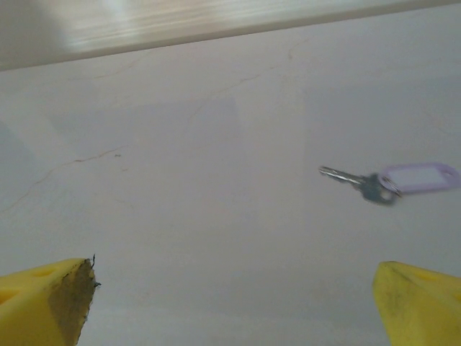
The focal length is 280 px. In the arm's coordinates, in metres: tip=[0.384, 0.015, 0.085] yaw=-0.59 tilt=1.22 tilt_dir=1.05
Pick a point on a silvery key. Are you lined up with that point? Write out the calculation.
Silvery key: pixel (364, 184)
Spot straight below the gripper: (257, 331)
Gap right in the image ≈ 0.078 m
Gap up in the image ≈ 0.087 m
Image right, in the arm's axes = (cos(yaw), sin(yaw)) = (cos(-0.59), sin(-0.59)) = (0.831, -0.556)
Image up, in the arm's axes = (-sin(yaw), cos(yaw)) = (0.556, 0.831)
Move = gap right × image right + gap up × image up = 0.078 × (0.831, -0.556) + 0.087 × (0.556, 0.831) = (0.113, 0.029) m
Target = tip + move = (0.384, 0.015) + (0.113, 0.029) = (0.497, 0.044) m
Distance to move = √(0.113² + 0.029²) = 0.117 m
Lined up (within 0.02 m)? 0.117 ≥ 0.02, so no
